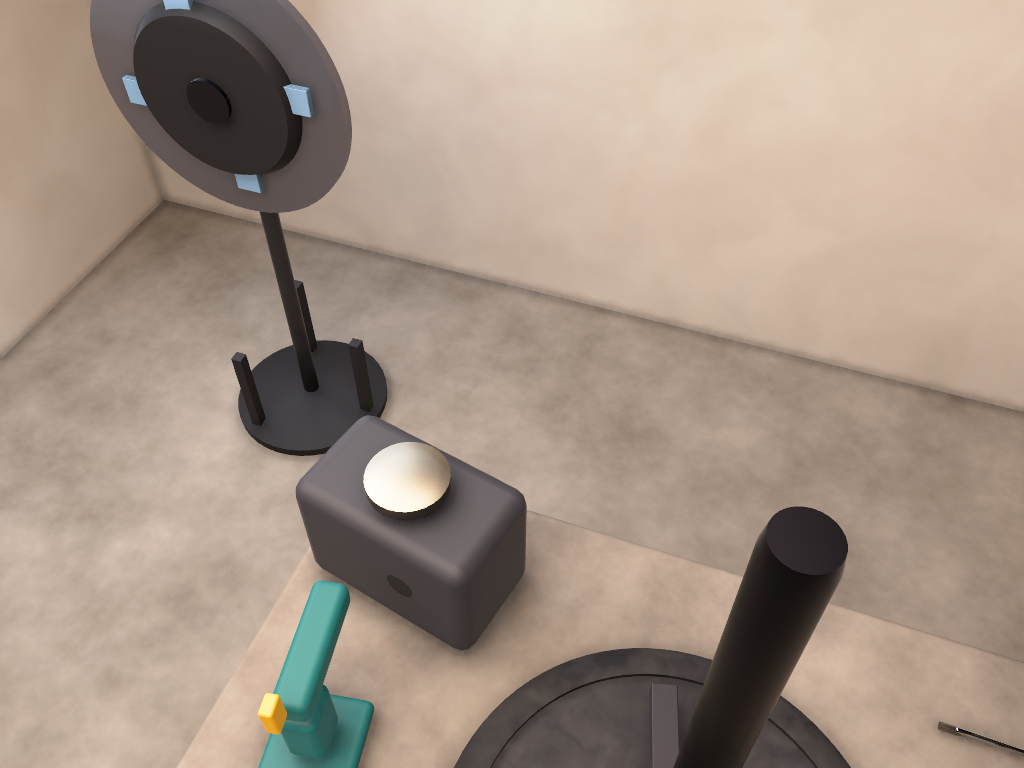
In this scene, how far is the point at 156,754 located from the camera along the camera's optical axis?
203.7cm

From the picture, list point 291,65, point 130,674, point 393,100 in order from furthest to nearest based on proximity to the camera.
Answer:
point 393,100 > point 130,674 > point 291,65

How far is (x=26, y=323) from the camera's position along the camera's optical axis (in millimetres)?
2920

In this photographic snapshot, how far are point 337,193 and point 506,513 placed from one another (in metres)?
2.07

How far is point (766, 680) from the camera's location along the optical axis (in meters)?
0.65

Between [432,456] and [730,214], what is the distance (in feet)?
5.27

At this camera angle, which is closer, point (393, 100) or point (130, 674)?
point (130, 674)

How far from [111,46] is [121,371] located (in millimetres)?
1171

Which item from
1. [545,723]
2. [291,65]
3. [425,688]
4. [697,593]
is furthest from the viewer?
[291,65]

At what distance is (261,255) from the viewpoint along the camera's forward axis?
10.470 feet

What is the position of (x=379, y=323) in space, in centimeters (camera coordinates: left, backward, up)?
(43.0, -296.2, 19.7)

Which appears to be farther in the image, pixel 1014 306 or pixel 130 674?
pixel 1014 306

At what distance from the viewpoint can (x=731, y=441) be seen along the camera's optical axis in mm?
2635

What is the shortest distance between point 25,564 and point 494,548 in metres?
1.69

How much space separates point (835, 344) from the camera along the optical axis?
2779 millimetres

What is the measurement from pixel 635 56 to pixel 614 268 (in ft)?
2.34

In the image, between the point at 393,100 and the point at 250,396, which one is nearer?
the point at 250,396

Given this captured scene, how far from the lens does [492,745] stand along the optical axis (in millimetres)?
1196

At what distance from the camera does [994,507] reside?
2.48 metres

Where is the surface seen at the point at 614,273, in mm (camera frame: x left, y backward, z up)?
(-325, -2888, 350)

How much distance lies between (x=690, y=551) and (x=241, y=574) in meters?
1.16

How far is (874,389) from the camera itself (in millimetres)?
2770

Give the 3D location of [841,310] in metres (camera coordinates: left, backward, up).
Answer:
(-0.969, -2.682, 0.216)
